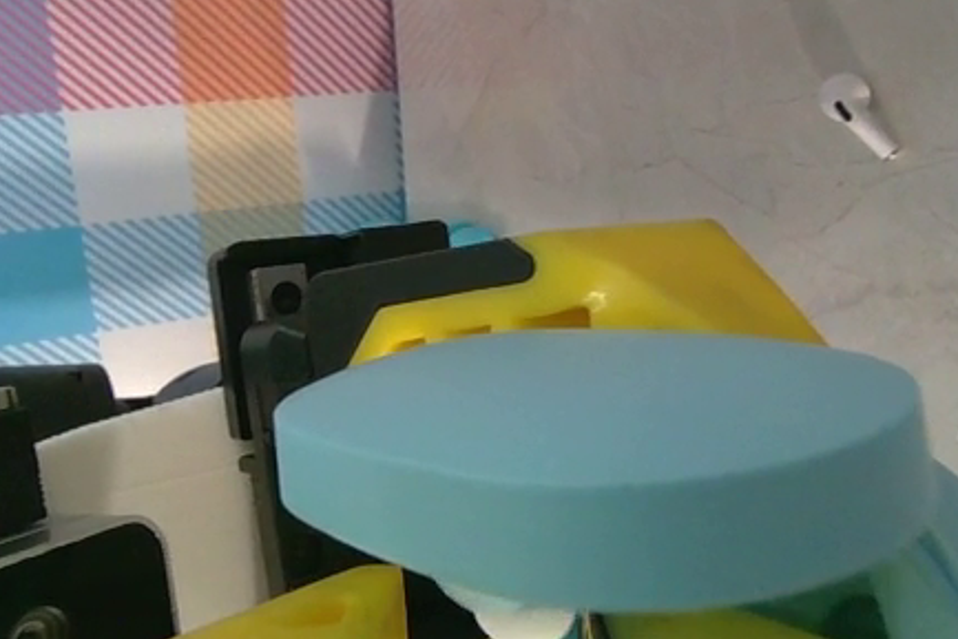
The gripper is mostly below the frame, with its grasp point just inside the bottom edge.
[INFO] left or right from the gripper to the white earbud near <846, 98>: right
